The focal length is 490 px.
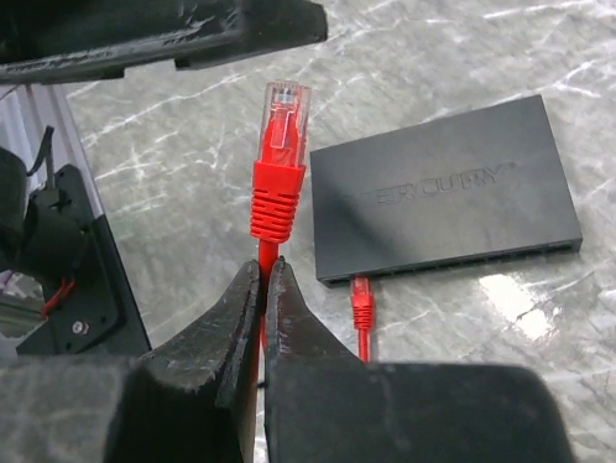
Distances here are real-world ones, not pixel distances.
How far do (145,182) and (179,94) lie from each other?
0.321ft

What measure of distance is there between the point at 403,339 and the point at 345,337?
0.039 meters

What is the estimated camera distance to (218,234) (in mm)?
401

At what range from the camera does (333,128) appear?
39.5 centimetres

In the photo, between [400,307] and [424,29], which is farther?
[424,29]

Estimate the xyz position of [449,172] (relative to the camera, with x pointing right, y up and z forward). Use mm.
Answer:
(91, 38, 317)

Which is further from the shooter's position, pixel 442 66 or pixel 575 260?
pixel 442 66

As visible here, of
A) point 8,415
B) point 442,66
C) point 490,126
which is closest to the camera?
point 8,415

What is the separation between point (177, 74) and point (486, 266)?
0.356 metres

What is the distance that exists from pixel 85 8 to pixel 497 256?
10.34 inches

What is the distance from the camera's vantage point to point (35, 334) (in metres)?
0.432

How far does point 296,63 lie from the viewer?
0.435 m

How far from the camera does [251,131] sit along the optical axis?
0.426 metres

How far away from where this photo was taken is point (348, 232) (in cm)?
33.1

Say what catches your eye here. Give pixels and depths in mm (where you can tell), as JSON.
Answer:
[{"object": "switch", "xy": [442, 204], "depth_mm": 312}, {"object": "red cord", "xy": [270, 251]}]

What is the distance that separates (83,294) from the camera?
42.1cm

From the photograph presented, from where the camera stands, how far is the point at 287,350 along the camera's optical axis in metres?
0.082

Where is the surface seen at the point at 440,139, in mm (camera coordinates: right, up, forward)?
(89, 62, 327)
